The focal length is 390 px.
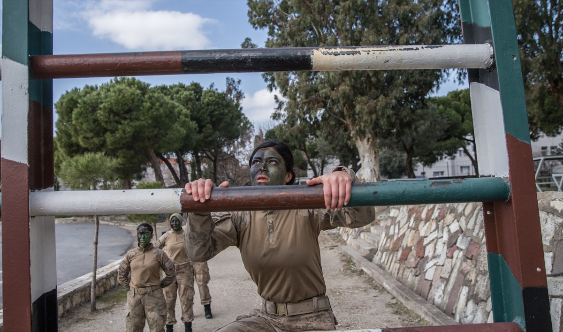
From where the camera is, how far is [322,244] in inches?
527

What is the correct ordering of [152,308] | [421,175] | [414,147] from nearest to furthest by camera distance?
1. [152,308]
2. [414,147]
3. [421,175]

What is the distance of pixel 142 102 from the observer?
19406 mm

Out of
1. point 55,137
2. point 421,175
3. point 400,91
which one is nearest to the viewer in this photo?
point 400,91

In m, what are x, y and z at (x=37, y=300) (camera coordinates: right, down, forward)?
(-0.68, 0.38, 1.08)

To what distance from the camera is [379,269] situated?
8156 millimetres

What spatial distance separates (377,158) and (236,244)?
16.6m

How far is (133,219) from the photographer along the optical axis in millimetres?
11523

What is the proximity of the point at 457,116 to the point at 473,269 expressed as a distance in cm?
2854

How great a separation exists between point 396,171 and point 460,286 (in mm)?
34836

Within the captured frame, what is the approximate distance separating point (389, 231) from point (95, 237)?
6.46 metres

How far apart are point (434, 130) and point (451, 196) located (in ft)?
94.8

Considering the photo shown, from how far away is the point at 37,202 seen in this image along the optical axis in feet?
3.36

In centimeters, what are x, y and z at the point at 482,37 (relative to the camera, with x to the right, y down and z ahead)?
(60, -38, 115)

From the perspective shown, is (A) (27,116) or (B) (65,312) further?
(B) (65,312)

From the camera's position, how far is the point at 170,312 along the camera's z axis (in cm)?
668

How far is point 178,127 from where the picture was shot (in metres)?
21.4

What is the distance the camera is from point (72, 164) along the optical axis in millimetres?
7840

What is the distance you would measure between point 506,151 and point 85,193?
3.75 feet

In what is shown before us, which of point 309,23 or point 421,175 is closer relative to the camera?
point 309,23

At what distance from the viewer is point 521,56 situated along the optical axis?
42.0ft

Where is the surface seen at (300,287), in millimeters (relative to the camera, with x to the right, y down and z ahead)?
(111, 711, 2264)

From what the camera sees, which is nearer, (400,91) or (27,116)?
(27,116)
